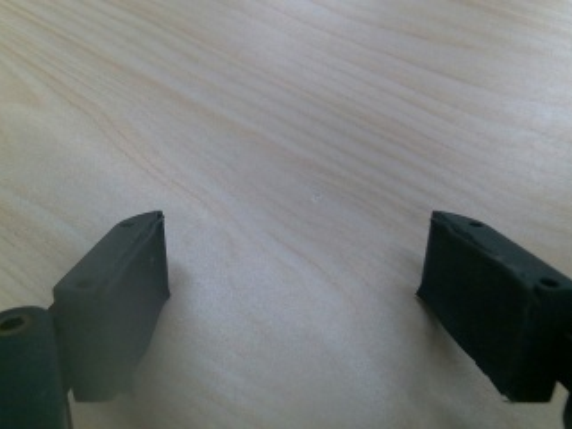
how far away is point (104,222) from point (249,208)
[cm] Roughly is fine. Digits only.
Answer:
4
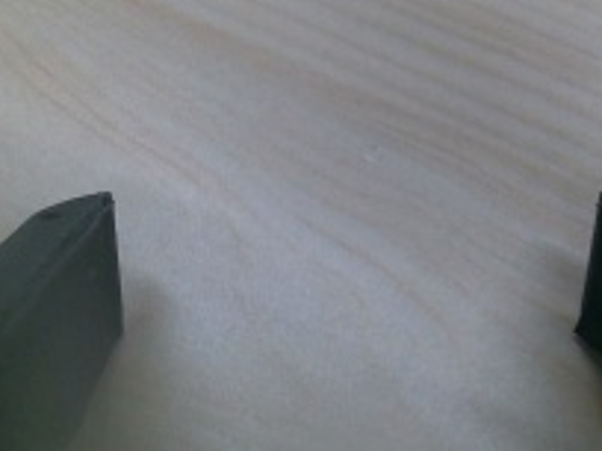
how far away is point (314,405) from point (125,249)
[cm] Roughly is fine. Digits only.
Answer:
4
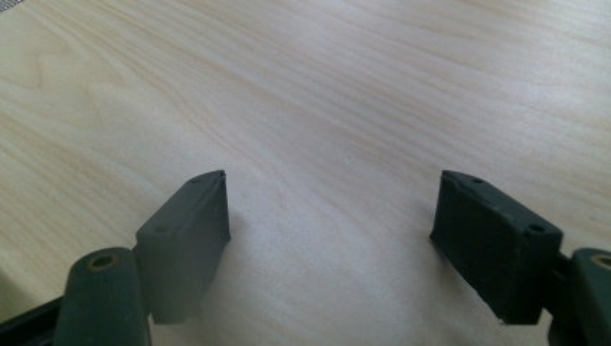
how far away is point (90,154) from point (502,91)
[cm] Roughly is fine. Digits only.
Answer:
17
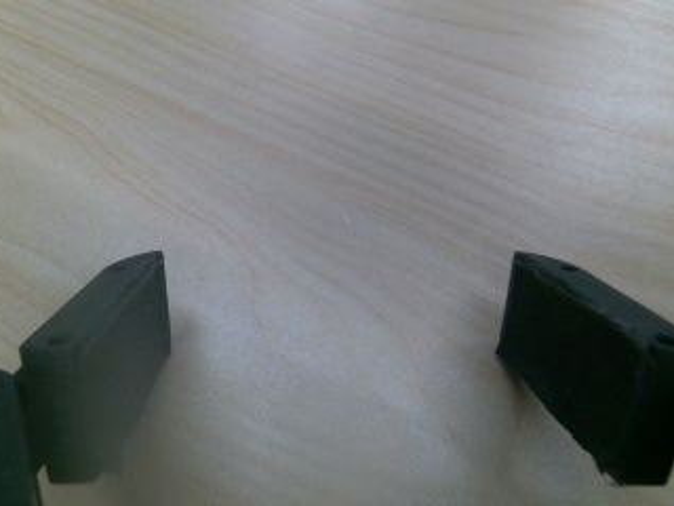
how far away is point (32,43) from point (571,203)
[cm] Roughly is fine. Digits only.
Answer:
18
